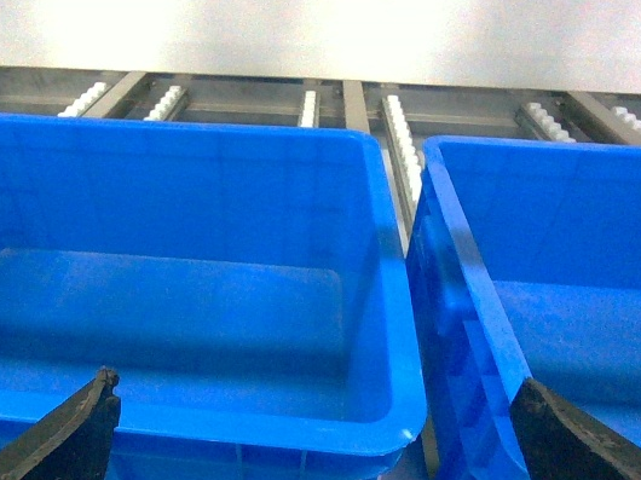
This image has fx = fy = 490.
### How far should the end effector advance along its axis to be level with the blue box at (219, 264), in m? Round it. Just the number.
0.40

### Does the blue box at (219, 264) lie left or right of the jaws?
left

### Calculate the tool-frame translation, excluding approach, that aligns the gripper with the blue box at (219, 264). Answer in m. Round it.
0.07 to the left, 0.18 down

